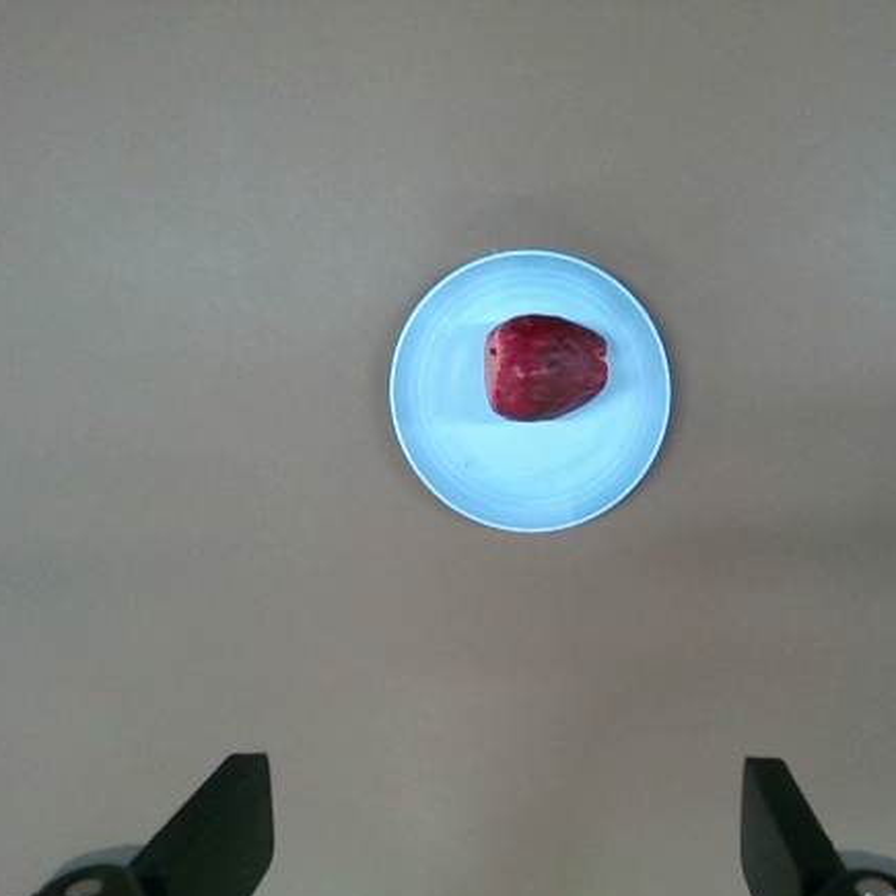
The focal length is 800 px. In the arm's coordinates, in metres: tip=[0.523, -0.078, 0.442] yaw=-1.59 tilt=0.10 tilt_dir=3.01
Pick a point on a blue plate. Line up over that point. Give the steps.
Blue plate: at (553, 474)
Going straight down, the gripper lands at: (549, 477)
Offset right in the picture ≈ 0.003 m
Offset up in the picture ≈ 0.002 m
Picture right, in the arm's axes = (cos(yaw), sin(yaw)) = (cos(-1.59), sin(-1.59)) = (-0.019, -1.000)
Picture up, in the arm's axes = (-sin(yaw), cos(yaw)) = (1.000, -0.019)
Move = offset right * picture right + offset up * picture up = 0.003 * (-0.019, -1.000) + 0.002 * (1.000, -0.019) = (0.002, -0.003) m
Goal = tip + move = (0.523, -0.078) + (0.002, -0.003) = (0.525, -0.081) m
Length of the move = sqrt(0.002^2 + (-0.003)^2) = 0.004 m
Already lined up (within 0.02 m)? 0.004 < 0.02, so yes
